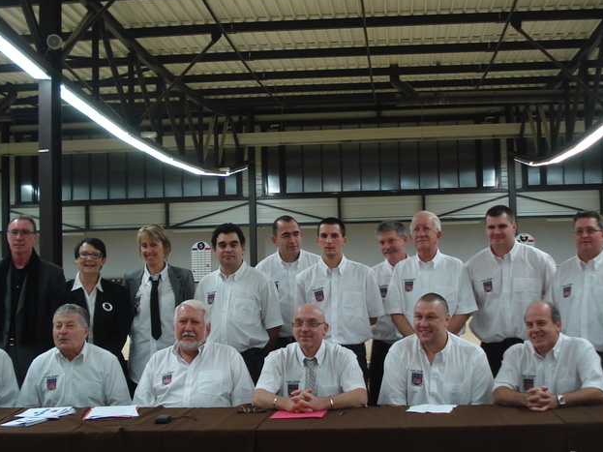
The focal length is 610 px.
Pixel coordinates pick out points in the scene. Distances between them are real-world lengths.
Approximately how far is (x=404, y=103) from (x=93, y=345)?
32.7ft

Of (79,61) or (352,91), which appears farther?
(352,91)

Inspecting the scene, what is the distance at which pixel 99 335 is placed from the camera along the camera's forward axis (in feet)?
15.3

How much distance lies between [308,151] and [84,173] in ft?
23.0

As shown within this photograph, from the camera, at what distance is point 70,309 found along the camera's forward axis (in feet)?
13.4

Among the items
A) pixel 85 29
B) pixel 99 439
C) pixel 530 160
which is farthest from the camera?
pixel 530 160

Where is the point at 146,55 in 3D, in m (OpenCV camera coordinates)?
(-2.68, -2.96, 10.49)

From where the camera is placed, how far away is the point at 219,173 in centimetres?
1416

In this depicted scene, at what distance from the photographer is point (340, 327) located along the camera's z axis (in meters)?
4.76

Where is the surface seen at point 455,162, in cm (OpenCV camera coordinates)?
(454, -189, 1774)

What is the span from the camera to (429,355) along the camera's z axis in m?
3.92

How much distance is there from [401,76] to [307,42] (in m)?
3.23

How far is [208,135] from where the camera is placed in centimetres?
1351

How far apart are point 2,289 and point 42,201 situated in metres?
1.79

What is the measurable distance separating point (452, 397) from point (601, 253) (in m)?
1.70

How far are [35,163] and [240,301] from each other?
16406mm

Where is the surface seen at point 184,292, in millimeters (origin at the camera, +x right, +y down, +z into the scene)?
(-919, 522, 4847)

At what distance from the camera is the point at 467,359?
3842 millimetres

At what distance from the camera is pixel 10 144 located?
15540 millimetres

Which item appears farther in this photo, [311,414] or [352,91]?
[352,91]

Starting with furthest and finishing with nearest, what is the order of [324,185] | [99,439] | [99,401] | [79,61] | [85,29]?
[324,185], [79,61], [85,29], [99,401], [99,439]

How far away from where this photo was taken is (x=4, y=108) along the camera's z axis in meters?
14.1
